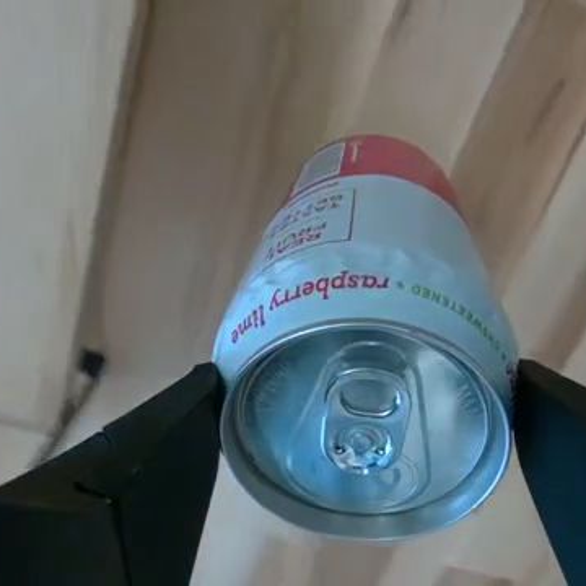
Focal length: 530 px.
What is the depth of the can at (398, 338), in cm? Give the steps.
Physical size: about 5.6 cm
Endpoints: (222, 326), (514, 347)
Apparent size = sqrt((514 - 222)^2 + (347 - 326)^2) = 293 px
Distance from the camera = focal length * physical size / apparent size = 530 * 5.6 / 293 = 10.1 cm
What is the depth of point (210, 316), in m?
0.23
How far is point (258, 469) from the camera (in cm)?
10.7
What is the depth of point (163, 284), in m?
0.23
